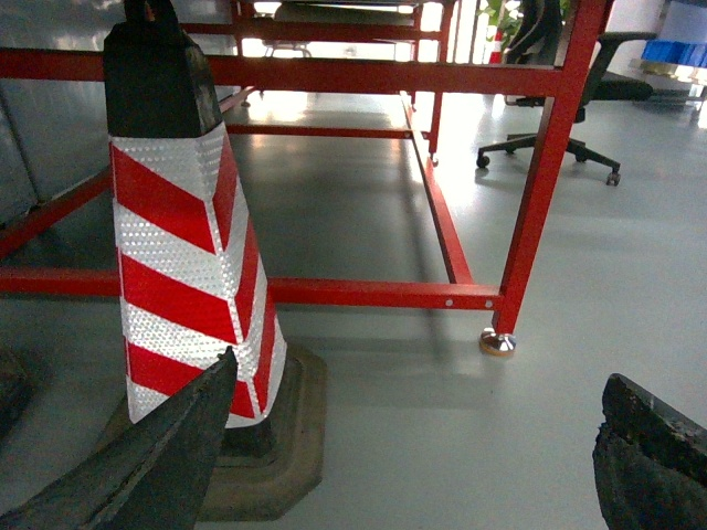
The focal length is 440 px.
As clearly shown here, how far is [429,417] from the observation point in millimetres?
809

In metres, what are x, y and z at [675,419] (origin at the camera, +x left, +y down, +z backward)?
(-0.057, 0.026, -0.080)

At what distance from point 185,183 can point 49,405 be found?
0.580 meters

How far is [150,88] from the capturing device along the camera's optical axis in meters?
0.461

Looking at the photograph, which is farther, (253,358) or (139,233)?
(253,358)

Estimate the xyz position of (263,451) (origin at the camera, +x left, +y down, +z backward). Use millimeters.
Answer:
(151, 271, -677)

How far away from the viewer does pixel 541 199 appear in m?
0.773

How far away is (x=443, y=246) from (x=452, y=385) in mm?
371

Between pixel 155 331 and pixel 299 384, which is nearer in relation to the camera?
pixel 155 331

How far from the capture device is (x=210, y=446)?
0.089 meters

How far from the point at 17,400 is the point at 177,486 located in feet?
2.974

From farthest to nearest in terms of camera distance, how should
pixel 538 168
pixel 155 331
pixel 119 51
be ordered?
pixel 538 168 > pixel 155 331 > pixel 119 51

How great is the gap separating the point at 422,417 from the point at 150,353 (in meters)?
0.476

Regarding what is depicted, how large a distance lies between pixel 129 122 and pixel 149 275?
18.0 centimetres

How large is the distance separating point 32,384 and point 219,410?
0.966 meters

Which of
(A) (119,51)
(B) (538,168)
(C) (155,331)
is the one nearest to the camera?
(A) (119,51)

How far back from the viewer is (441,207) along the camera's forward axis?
1.274 meters

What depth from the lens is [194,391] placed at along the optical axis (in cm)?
8.6

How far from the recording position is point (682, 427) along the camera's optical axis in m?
0.075

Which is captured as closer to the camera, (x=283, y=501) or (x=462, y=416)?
(x=283, y=501)

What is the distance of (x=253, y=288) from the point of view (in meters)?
0.640

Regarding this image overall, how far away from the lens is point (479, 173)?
80.48 inches

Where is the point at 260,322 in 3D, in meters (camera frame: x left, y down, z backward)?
(0.152, 0.072, -0.663)
